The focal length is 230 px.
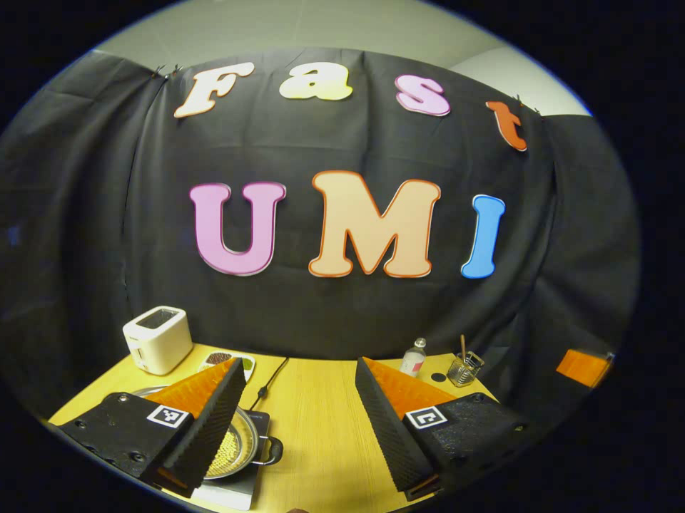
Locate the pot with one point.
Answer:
(237,442)

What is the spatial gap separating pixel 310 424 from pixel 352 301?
1.305ft

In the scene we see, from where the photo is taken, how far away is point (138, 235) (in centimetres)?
55.4

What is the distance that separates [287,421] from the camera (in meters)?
0.388

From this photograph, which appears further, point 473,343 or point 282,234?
point 473,343

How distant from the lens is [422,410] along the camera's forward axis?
0.226ft

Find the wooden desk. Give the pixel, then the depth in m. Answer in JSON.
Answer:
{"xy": [320, 427], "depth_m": 0.383}

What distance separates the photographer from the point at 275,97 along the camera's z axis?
1.729ft

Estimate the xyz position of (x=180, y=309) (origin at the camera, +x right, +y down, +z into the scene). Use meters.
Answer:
(-0.511, 0.197, 0.579)

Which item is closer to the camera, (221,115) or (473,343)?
(221,115)

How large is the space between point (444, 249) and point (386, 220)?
0.695 feet

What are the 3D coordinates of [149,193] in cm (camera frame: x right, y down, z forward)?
(-63.9, -25.6, 53.9)

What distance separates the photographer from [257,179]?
1.844ft

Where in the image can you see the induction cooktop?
(234, 491)

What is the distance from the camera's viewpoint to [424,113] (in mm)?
565

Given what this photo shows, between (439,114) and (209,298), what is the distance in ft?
3.394

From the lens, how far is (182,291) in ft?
1.995

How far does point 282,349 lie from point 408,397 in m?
0.659

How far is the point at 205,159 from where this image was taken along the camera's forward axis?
1.809ft
